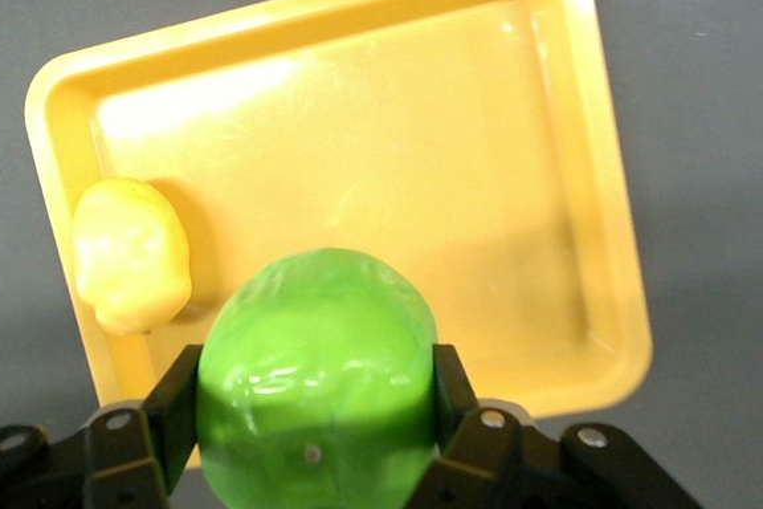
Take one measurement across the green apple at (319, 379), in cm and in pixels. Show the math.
True span ≈ 6.2 cm
Edges: (199, 379), (432, 379)
Apparent span = 432 − 199 = 233 px
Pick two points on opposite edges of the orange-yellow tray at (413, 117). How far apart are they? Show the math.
True span ≈ 32.0 cm
Edges: (66, 272), (620, 161)
Apparent span = √((620 − 66)² + (272 − 161)²) = 565 px
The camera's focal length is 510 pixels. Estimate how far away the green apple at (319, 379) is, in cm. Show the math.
Depth = focal length × true span / apparent span = 510 × 6.2 / 233 = 13.6 cm
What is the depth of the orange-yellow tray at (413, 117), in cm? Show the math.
Depth = focal length × true span / apparent span = 510 × 32.0 / 565 = 28.9 cm
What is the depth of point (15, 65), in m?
0.33
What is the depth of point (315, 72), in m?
0.31
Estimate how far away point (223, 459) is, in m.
0.13
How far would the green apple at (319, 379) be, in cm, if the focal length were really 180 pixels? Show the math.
Depth = focal length × true span / apparent span = 180 × 6.2 / 233 = 4.8 cm
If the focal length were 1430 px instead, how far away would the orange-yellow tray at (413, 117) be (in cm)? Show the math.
Depth = focal length × true span / apparent span = 1430 × 32.0 / 565 = 81.0 cm
